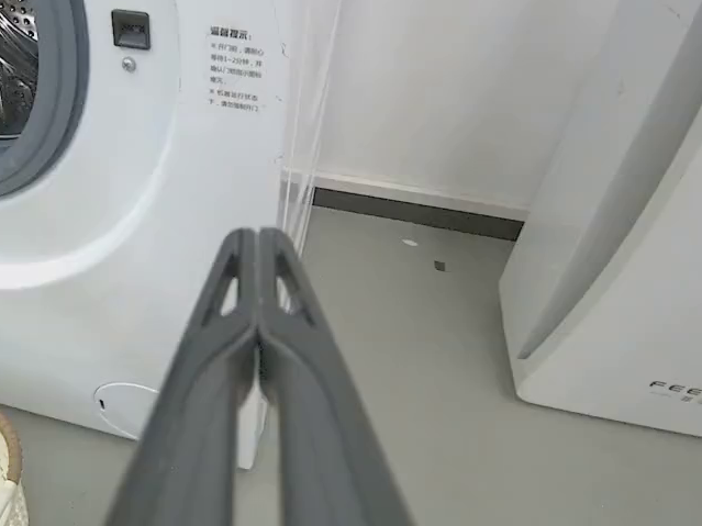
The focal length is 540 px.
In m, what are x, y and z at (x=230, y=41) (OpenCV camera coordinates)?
(-0.063, -0.118, 0.272)

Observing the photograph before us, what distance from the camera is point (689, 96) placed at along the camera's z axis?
0.479 m

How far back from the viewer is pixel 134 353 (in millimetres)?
467

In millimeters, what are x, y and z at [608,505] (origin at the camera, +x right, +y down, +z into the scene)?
(275, 262, 665)

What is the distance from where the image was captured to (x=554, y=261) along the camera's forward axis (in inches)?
26.03

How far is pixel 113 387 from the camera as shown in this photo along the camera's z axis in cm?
51.1

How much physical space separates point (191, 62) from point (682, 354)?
579mm

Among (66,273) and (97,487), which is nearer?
(66,273)

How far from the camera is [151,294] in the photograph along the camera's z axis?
41.0cm

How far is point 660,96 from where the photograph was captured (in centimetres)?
48.5

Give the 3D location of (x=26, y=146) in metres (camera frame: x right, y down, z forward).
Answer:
(-0.228, -0.082, 0.344)

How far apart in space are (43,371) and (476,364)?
0.544m

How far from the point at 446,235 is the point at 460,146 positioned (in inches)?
6.72

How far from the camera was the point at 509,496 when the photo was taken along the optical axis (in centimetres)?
65.2

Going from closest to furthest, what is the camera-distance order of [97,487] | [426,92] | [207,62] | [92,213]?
[207,62] < [92,213] < [97,487] < [426,92]

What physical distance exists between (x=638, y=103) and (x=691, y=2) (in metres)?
0.092

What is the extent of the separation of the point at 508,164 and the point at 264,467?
585 mm

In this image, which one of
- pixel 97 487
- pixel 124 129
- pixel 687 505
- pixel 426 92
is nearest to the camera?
pixel 124 129

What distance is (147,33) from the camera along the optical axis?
288 millimetres

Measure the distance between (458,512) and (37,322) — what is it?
47.9cm

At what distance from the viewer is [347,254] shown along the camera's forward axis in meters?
0.915

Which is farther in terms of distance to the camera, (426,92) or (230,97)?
(426,92)

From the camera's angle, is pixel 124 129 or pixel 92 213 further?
pixel 92 213
